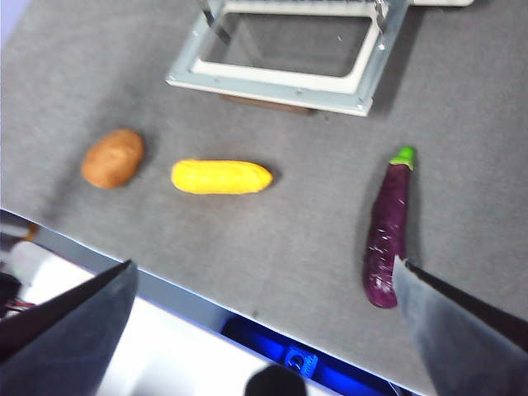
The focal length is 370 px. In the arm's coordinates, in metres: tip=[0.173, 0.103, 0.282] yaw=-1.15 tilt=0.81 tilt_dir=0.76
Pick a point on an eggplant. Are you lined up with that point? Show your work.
Eggplant: pixel (388, 228)
Going straight down, the gripper lands at: (359, 320)
Error right in the picture ≈ 0.039 m
Error up in the picture ≈ 0.081 m
Picture right, in the arm's axes = (cos(yaw), sin(yaw)) = (cos(-1.15), sin(-1.15)) = (0.408, -0.913)
Picture up, in the arm's axes = (-sin(yaw), cos(yaw)) = (0.913, 0.408)
Move = error right × picture right + error up × picture up = 0.039 × (0.408, -0.913) + 0.081 × (0.913, 0.408) = (0.090, -0.003) m
Target = tip + move = (0.173, 0.103) + (0.090, -0.003) = (0.263, 0.100) m
Distance to move = √(0.090² + (-0.003)²) = 0.090 m
Lined up (within 0.02 m)? 0.090 ≥ 0.02, so no
